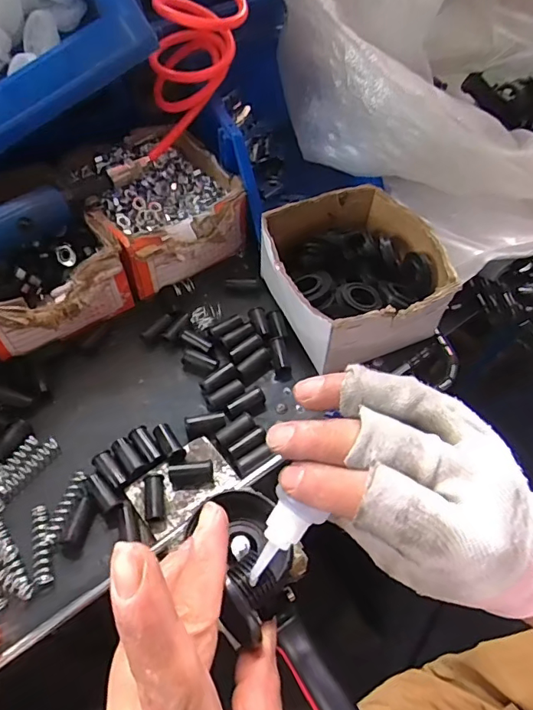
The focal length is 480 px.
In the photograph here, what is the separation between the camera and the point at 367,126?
449mm

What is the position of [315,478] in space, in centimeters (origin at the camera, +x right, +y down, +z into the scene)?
(1.9, 4.8, 19.0)

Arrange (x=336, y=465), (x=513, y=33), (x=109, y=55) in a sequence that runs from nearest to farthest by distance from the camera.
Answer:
(x=336, y=465), (x=109, y=55), (x=513, y=33)

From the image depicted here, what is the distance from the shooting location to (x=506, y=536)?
0.18 meters

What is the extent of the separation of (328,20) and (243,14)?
0.08 meters

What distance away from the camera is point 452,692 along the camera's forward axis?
0.41 metres

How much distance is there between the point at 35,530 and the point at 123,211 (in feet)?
0.98

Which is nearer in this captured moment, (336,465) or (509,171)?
(336,465)

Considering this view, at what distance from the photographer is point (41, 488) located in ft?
1.22

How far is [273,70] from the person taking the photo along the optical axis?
56.8 centimetres

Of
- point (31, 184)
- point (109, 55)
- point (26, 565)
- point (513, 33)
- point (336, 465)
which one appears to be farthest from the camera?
point (513, 33)

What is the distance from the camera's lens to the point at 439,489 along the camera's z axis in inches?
7.22

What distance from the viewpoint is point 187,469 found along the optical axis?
0.37 metres

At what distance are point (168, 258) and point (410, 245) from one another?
227mm

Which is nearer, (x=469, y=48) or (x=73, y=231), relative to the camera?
(x=73, y=231)

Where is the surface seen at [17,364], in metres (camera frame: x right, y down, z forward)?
(-0.214, 0.008, 0.416)

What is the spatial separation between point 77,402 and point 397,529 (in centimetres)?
32.4

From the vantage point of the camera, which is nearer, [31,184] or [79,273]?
[79,273]

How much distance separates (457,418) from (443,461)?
0.03 metres

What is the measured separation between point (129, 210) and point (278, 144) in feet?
0.75

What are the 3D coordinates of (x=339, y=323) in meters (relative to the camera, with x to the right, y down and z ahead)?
(0.056, -0.025, 0.374)

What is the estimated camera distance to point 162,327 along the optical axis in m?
0.45

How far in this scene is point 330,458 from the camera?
0.19m
